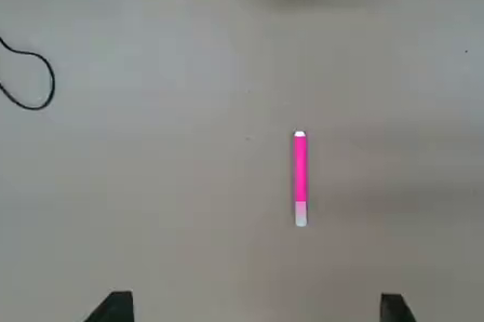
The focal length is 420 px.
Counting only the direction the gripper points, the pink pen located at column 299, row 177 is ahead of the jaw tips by 43 cm.
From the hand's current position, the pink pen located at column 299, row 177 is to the right.
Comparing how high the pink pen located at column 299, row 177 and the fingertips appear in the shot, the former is higher.
